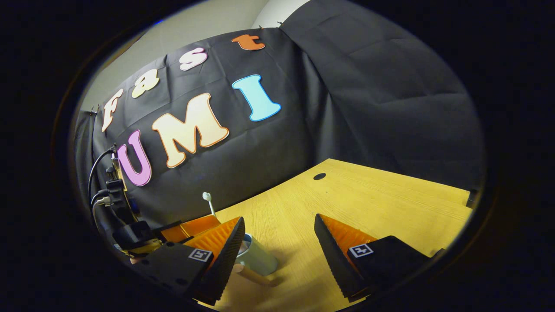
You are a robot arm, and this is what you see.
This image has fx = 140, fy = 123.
From the camera, how far is the point at (213, 153)? A rough figure will do. Reply in plain English. -> Close to 25 in.
So how far away from us is the point at (220, 85) in this picture? A rough figure will do. Reply in plain English. -> Maybe 25 in.
Not the pixel distance, the real one: how far is the point at (378, 100) from the point at (220, 85)? A rough figure will do. Reply in plain English. -> Around 34 in.
distance from camera to the point at (378, 100)? A rough figure will do. Reply in plain English. -> Looks like 19 in.
